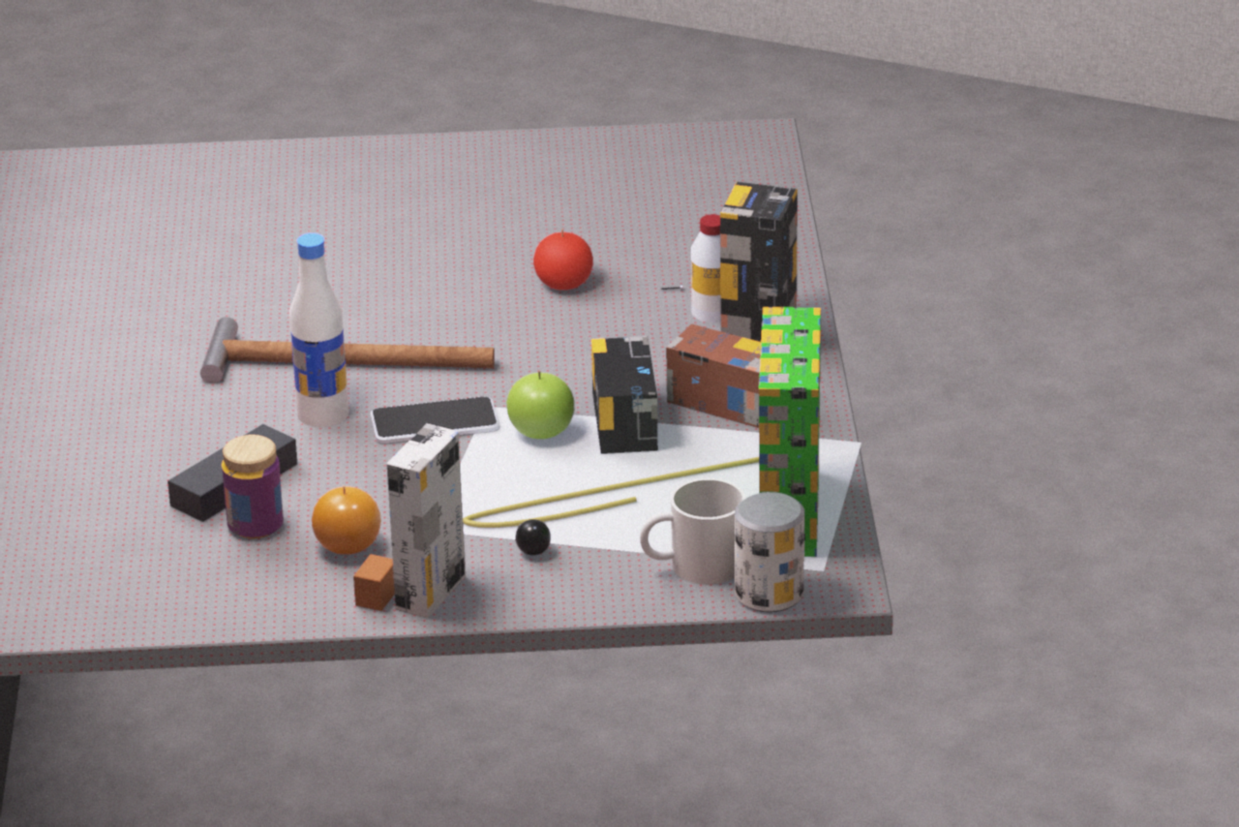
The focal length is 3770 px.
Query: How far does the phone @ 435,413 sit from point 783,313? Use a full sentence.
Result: The actual distance between point 783,313 and the phone @ 435,413 is close to 0.47 m.
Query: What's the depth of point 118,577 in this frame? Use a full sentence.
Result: The depth at point 118,577 is 4.10 m.
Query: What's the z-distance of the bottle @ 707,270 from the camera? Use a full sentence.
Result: The distance between the lens and the bottle @ 707,270 is 4.50 m.
